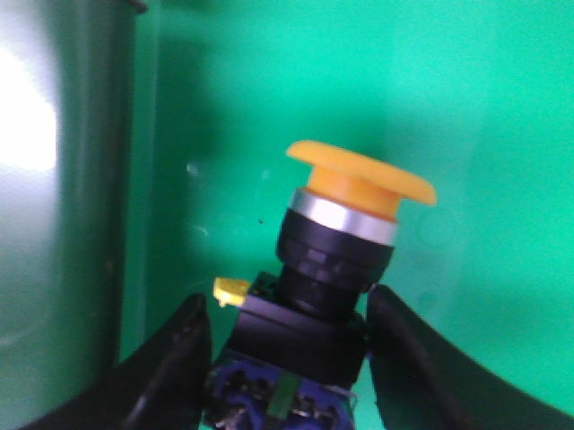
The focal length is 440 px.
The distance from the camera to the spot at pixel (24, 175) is 8.7cm.
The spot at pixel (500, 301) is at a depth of 18.0cm.
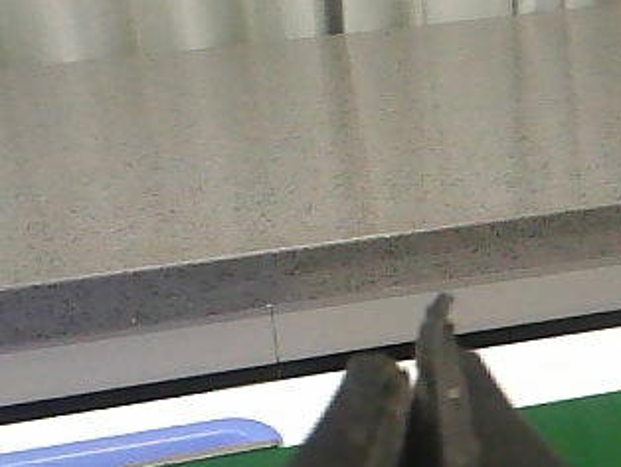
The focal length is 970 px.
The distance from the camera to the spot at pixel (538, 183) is 67.0cm.
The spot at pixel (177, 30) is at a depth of 119.6cm.
